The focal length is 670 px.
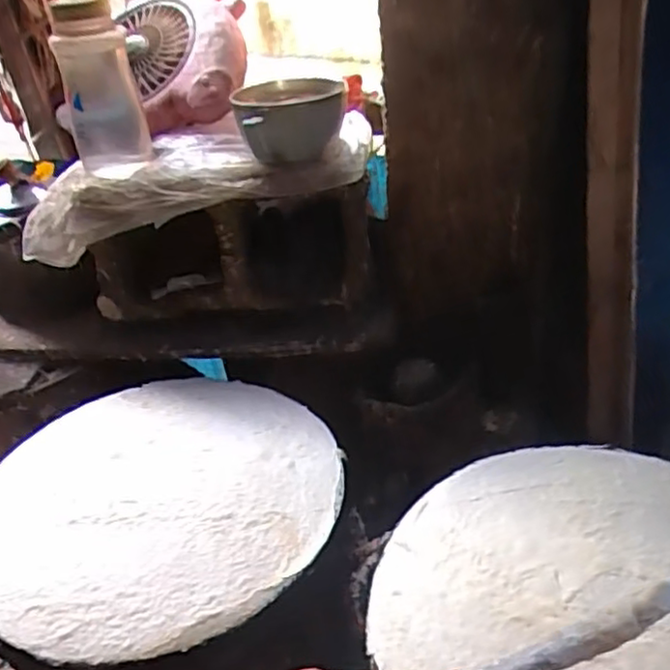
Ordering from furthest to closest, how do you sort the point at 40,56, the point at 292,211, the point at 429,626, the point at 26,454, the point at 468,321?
the point at 40,56 > the point at 292,211 > the point at 468,321 > the point at 26,454 > the point at 429,626

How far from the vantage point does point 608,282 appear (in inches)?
34.85

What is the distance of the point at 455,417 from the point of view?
33.81 inches

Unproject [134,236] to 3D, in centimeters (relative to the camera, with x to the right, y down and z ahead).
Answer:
(-26.4, -13.0, 88.4)

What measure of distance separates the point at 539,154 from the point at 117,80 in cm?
51.8

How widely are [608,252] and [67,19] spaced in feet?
2.329

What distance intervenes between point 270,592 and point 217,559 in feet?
0.192

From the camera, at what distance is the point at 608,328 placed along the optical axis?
0.885 meters

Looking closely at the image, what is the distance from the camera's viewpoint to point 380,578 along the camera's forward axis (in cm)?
58.4

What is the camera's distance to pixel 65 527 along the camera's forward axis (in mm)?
648

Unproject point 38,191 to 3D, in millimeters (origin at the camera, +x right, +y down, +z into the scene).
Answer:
(-419, -202, 946)

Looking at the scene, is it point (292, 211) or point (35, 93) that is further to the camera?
point (35, 93)

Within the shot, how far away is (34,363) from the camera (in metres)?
0.936

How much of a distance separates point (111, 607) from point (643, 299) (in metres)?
0.653

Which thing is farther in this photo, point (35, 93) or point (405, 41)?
point (35, 93)

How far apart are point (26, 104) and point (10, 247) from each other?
1.186ft

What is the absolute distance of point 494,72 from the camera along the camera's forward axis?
791 mm

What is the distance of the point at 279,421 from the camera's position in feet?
2.548

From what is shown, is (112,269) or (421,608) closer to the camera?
(421,608)

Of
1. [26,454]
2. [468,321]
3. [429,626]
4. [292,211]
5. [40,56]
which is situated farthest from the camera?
[40,56]

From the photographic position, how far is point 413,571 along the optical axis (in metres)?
0.584

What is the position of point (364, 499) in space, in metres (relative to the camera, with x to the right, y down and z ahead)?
(0.055, 0.305, 1.242)

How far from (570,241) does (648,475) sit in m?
0.341
